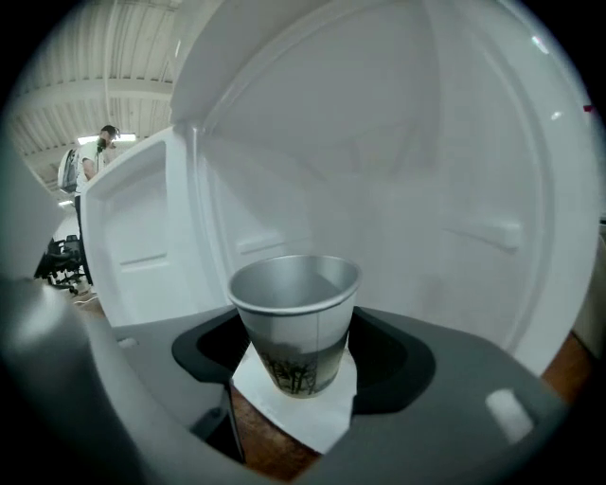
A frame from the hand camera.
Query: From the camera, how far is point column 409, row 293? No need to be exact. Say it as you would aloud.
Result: nineteen centimetres
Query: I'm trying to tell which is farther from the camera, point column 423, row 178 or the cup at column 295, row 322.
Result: point column 423, row 178
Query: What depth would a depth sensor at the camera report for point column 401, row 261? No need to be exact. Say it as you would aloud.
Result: nineteen centimetres
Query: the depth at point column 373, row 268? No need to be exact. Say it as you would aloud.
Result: twenty-two centimetres
